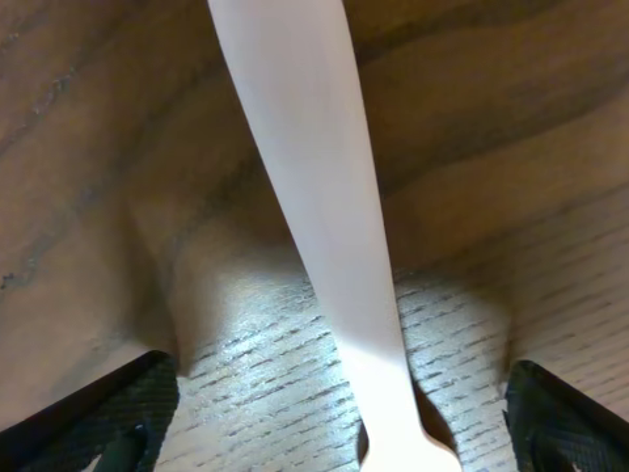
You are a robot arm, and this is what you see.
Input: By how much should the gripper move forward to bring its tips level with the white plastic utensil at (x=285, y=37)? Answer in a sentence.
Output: Along where the gripper points, the separation between its tips and the white plastic utensil at (x=285, y=37) is 0.010 m.
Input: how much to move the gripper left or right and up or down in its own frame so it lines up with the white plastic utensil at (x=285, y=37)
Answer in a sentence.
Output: Aligning the claw with the white plastic utensil at (x=285, y=37) in the gripper's own frame takes 0.009 m left and 0.072 m up.
